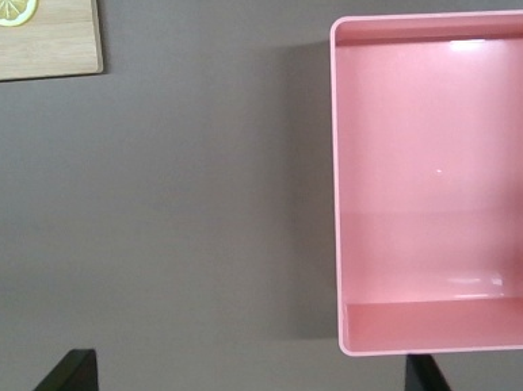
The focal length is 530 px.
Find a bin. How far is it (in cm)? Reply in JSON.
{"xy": [464, 184], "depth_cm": 58.5}
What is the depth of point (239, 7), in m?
0.556
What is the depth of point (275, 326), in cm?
61.2
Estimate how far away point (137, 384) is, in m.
0.624
